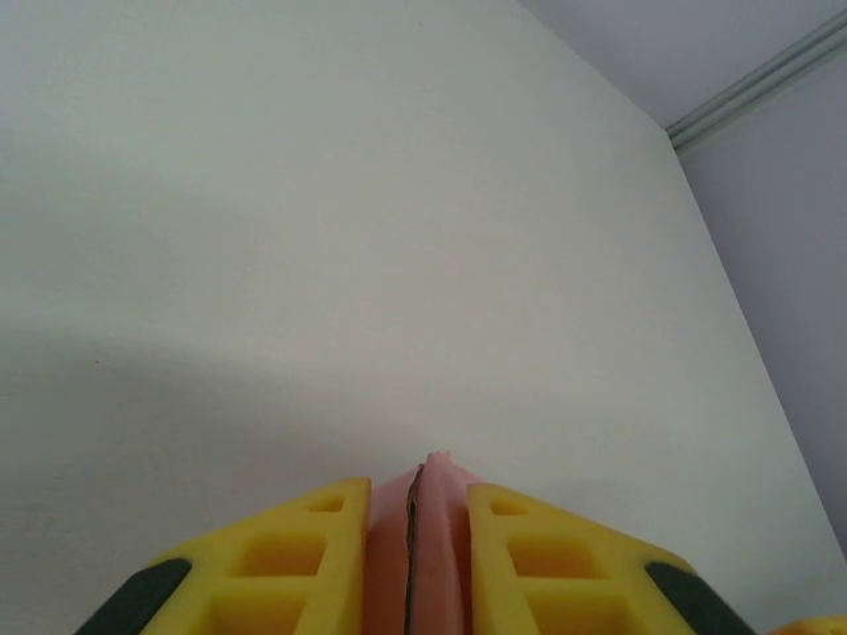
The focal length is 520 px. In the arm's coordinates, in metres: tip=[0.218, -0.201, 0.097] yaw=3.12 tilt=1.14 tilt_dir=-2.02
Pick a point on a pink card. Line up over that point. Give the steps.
Pink card: at (430, 529)
Going straight down, the gripper lands at: (226, 546)
Error right in the picture ≈ -0.012 m, after correcting for the viewing angle (in raw pixels, the point is right of the landing spot)
Error up in the picture ≈ -0.005 m, after correcting for the viewing angle (in raw pixels, the point is above the landing spot)
Picture right, in the arm's axes = (cos(yaw), sin(yaw)) = (cos(3.12), sin(3.12)) = (-1.000, 0.022)
Picture up, in the arm's axes = (-sin(yaw), cos(yaw)) = (-0.022, -1.000)
Move = error right * picture right + error up * picture up = -0.012 * (-1.000, 0.022) + (-0.005) * (-0.022, -1.000) = (0.012, 0.005) m
New position = tip + move = (0.218, -0.201) + (0.012, 0.005) = (0.230, -0.196) m
Distance to move = sqrt(0.012^2 + 0.005^2) = 0.013 m
Lined up before moving (within 0.02 m)? 0.013 < 0.02, so yes
